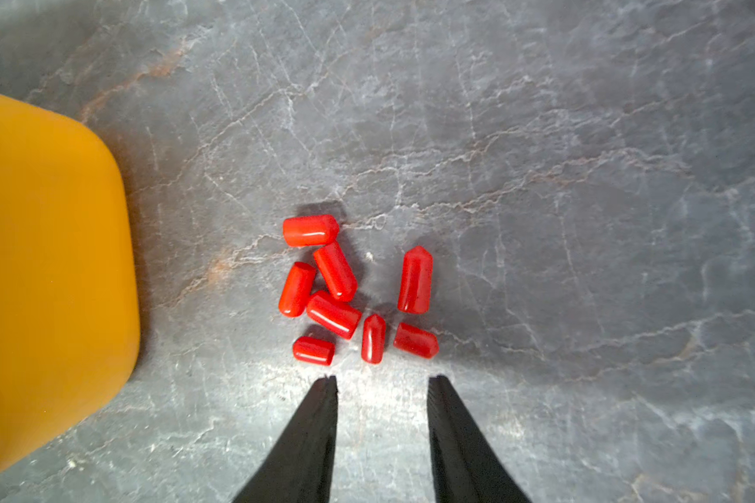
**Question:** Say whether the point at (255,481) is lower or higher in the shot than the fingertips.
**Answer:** Lower

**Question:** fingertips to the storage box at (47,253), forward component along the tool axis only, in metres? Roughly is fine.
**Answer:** 0.03

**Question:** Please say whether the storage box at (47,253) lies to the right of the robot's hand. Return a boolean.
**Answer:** False

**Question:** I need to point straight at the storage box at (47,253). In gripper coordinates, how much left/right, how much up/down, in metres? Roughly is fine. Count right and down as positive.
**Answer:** -0.13, -0.03

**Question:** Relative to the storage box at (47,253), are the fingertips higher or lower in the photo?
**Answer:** Lower

